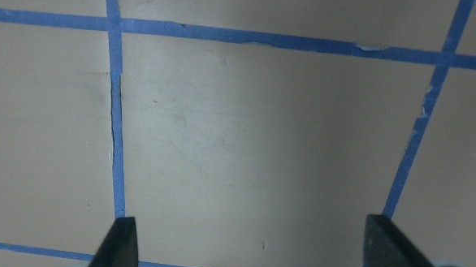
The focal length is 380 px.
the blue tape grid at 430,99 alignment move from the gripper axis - Right by 0.14 m, up by 0.04 m.
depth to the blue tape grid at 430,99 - 0.28 m.
